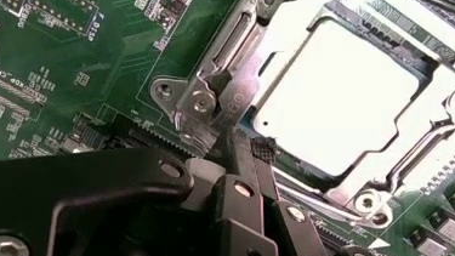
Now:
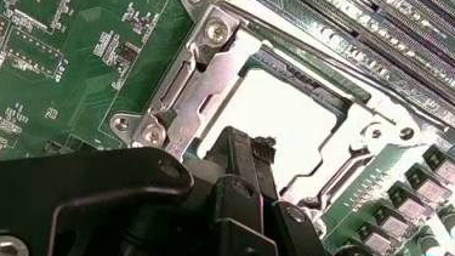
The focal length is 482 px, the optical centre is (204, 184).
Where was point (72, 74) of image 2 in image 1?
[108, 31]
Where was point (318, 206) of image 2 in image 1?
[387, 188]
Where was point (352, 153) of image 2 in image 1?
[432, 125]
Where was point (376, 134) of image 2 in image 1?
out of view
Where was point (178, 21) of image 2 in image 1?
out of view
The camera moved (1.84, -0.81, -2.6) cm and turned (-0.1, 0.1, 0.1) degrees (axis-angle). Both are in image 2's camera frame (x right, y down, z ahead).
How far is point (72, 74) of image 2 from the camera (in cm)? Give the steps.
In image 1: (108, 31)
Lens distortion: small
Corrected for the turn = (108, 31) rotated by (0.1, -0.1, -0.1) degrees = (107, 30)
Parallax in y = 30 - 74 = -44 px
Pixels from centre = 30 - 184 = -154 px
Depth = (focal length × move down - pixels from centre × move ahead) / parallax = (482 × (-0.81) - (-154) × (-2.6)) / (-44) = (-390.42 - 400.4) / (-44) = -790.82 / (-44) = 18.0 cm
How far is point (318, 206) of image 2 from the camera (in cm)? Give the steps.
In image 1: (387, 188)
Lens distortion: small
Corrected for the turn = (387, 188) rotated by (0.1, -0.1, -0.1) degrees = (386, 187)
Parallax in x = 386 - 318 = 68 px
Pixels from centre = 386 - 204 = 182 px
Depth = (focal length × move right - pixels from centre × move ahead) / parallax = (482 × 1.84 - 182 × (-2.6)) / 68 = (886.88 - (-473.2)) / 68 = 1360.08 / 68 = 20.0 cm
